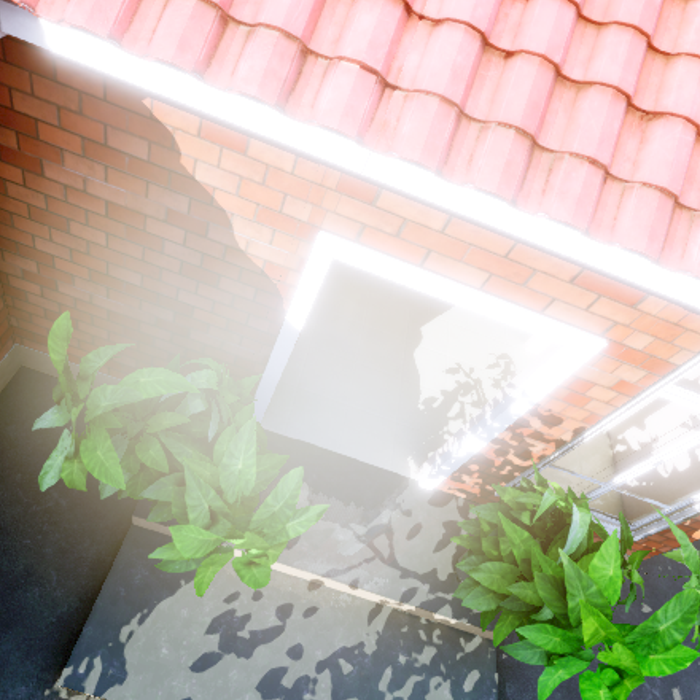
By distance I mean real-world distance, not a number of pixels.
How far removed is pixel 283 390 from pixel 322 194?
8.22ft

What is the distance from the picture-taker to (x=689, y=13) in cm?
215

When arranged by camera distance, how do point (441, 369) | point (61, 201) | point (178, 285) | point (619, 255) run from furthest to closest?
point (441, 369), point (178, 285), point (61, 201), point (619, 255)

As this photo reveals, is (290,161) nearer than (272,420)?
Yes

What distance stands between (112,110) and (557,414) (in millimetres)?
3279

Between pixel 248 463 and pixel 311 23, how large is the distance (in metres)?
2.00

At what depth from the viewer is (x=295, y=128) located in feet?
6.55

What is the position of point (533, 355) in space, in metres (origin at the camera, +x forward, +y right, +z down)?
(6.20, 2.17, 0.04)

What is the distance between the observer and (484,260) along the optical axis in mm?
2705

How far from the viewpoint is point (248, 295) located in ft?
10.5

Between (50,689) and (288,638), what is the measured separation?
1535 millimetres

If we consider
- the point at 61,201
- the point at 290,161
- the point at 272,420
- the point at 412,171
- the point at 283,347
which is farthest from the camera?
the point at 272,420

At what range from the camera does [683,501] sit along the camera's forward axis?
4.25 metres

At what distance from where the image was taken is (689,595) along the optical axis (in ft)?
8.63

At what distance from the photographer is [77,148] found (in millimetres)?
2559

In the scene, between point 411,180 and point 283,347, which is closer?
point 411,180

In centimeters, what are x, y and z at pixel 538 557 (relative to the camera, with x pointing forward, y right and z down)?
(311, 108, 118)

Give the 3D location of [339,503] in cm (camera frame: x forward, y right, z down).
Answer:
(429, -10, 124)

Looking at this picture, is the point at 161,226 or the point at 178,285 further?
the point at 178,285

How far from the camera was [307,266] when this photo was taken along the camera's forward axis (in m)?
2.88

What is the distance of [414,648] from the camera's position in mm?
4068

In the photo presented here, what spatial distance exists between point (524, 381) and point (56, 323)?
9.23 feet

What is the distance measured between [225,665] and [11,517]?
6.12 ft
